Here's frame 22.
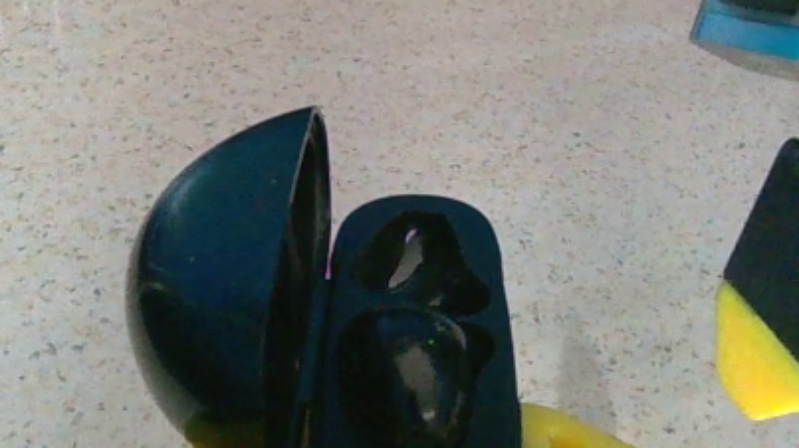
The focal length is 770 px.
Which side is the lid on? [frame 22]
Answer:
left
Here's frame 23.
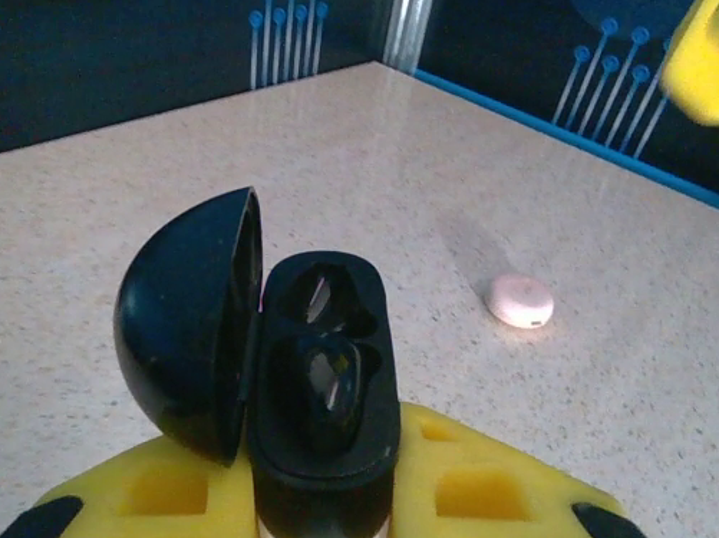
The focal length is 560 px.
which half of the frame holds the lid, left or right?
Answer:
left
